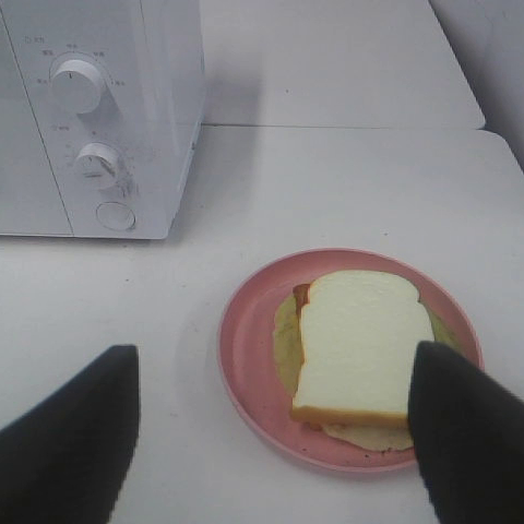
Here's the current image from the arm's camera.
- Measured horizontally, which side edge of the photo is a shorter distance from the microwave at (64, 104): left or right?
- left
- Sorting the image centre and the round button at (116, 215) by x descending, which comes first, the object or the centre?
- the centre
- To push the round button at (116, 215) out of the shot without it ever being centred, should the camera turn right or left?
- right
- Would nudging the camera rightward bring the microwave at (64, 104) closer to the middle of the view?
- no
